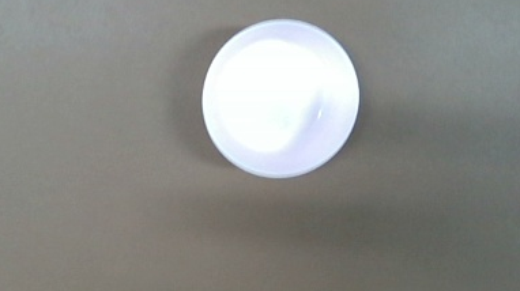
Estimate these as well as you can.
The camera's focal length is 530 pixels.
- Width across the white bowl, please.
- 12.1cm
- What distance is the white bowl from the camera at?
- 43.3cm
